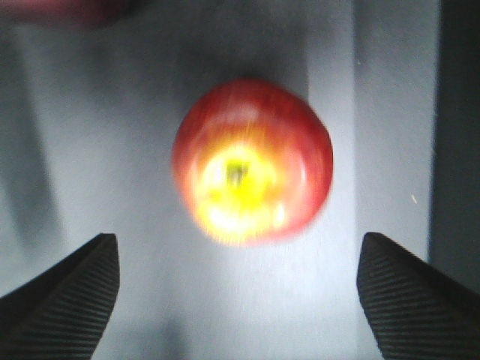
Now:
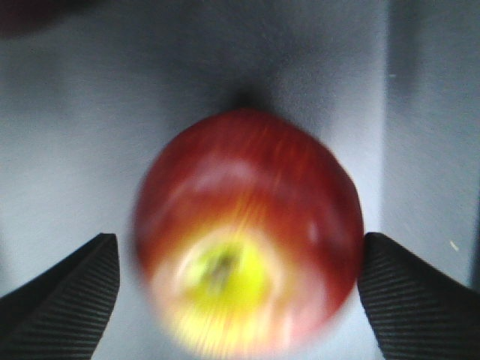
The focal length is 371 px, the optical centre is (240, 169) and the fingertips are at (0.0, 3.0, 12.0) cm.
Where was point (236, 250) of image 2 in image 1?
[246, 162]
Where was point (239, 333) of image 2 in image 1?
[249, 220]
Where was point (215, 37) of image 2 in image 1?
[227, 34]
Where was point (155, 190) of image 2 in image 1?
[190, 125]
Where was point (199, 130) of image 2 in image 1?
[219, 89]
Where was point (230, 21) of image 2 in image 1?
[238, 22]
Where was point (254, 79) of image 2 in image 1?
[256, 66]
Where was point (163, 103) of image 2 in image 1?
[187, 84]
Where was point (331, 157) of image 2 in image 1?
[308, 107]
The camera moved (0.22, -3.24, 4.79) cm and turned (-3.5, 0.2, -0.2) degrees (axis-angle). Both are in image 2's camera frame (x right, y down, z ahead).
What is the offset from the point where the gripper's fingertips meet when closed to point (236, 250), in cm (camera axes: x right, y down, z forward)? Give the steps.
Match in image 1: (246, 162)
Lens distortion: small
Without the rotation = (246, 162) rotated by (3.5, -0.2, 0.2) degrees = (245, 139)
Parallax in y = 139 - 250 = -111 px
Pixels from centre = 139 - 169 = -30 px
Depth = (focal length * move down - pixels from centre * move ahead) / parallax = (371 * (-3.24) - (-30) * 4.79) / (-111) = (-1202.04 - (-143.7)) / (-111) = -1058.34 / (-111) = 9.5 cm
Right of the camera = (x - centre x) * depth / focal length = (236 - 240) * 9.5 / 371 = -0.1 cm
Down from the camera = (y - centre y) * depth / focal length = (250 - 169) * 9.5 / 371 = 2.1 cm
Offset = (right, down, depth) - fingertips = (-0.1, 2.1, 9.5) - (0.0, 3.0, 12.0) = (-0.1, -0.9, -2.5) cm
Between the fingers? maybe
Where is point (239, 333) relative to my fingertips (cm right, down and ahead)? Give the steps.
Match in image 1: (249, 220)
Lens distortion: small
Without the rotation = (249, 220) rotated by (3.5, -0.2, 0.2) degrees = (248, 197)
Parallax in y = 197 - 333 = -136 px
Pixels from centre = 197 - 169 = 28 px
Depth = (focal length * move down - pixels from centre * move ahead) / parallax = (371 * (-3.24) - 28 * 4.79) / (-136) = (-1202.04 - 134.12) / (-136) = -1336.16 / (-136) = 9.8 cm
Right of the camera = (x - centre x) * depth / focal length = (239 - 240) * 9.8 / 371 = 0.0 cm
Down from the camera = (y - centre y) * depth / focal length = (333 - 169) * 9.8 / 371 = 4.3 cm
Offset = (right, down, depth) - fingertips = (0.0, 4.3, 9.8) - (0.0, 3.0, 12.0) = (0.0, 1.3, -2.2) cm
Between the fingers? maybe
